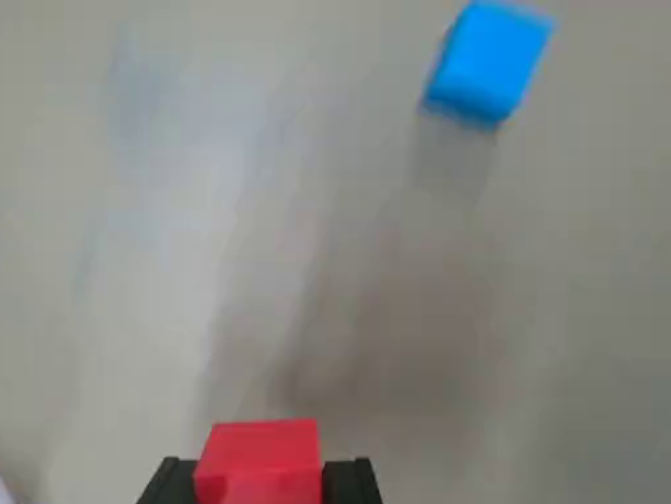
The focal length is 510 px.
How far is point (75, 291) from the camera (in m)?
0.251
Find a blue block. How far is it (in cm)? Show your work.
Pixel: (495, 45)
Edges: (445, 46), (529, 79)
Span in the image = √((529 − 445)² + (79 − 46)²) = 90 px
Physical span ≈ 3.8 cm
Distance = focal length × physical span / span in the image = 510 × 3.8 / 90 = 21.5 cm
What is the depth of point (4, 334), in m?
0.254
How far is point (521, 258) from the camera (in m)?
0.248
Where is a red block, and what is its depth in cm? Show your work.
Pixel: (259, 470)
Edges: (199, 502), (320, 497)
Span in the image = √((320 − 199)² + (502 − 497)²) = 121 px
Physical span ≈ 3.0 cm
Distance = focal length × physical span / span in the image = 510 × 3.0 / 121 = 12.6 cm
